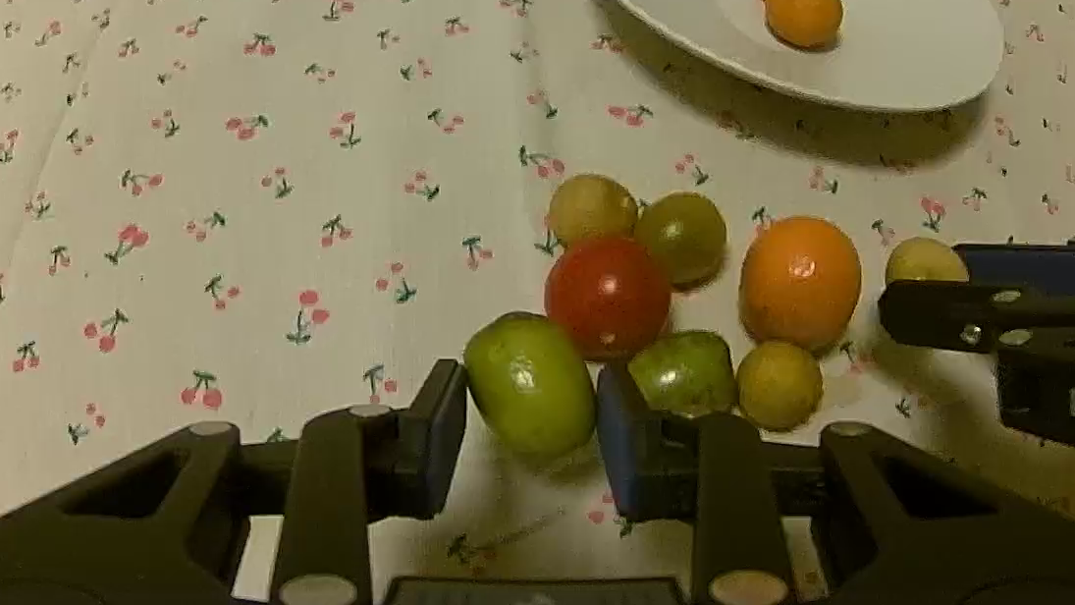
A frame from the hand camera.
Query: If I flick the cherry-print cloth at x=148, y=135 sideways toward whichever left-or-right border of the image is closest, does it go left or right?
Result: Left.
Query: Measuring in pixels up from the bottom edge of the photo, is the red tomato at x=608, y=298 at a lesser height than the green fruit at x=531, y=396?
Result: No.
